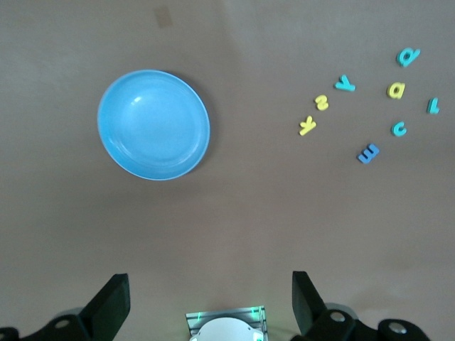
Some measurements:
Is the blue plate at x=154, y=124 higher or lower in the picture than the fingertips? In the picture, the blue plate at x=154, y=124 appears higher than the fingertips.
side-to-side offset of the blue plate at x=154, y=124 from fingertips The sideways correction needed to align the end effector with the blue plate at x=154, y=124 is 12.8 centimetres to the left.
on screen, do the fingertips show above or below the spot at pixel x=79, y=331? In the image, the fingertips are above the spot at pixel x=79, y=331.
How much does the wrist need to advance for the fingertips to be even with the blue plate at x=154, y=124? Counting only the direction the gripper points, the blue plate at x=154, y=124 is ahead of the jaw tips by 35.1 centimetres.
